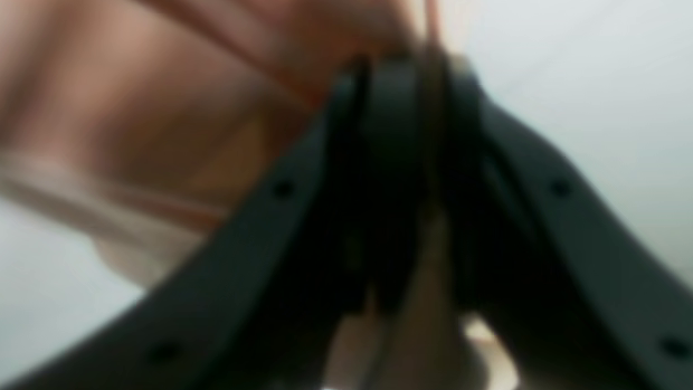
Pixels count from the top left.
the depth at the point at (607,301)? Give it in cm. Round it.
Approx. 6 centimetres.
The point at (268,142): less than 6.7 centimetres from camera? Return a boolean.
False
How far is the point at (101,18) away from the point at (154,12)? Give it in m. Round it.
Approx. 0.01 metres.
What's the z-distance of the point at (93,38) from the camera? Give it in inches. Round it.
Approx. 5 inches.
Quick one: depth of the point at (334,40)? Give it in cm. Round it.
Approx. 13 centimetres.
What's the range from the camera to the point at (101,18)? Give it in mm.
Approx. 133 millimetres.
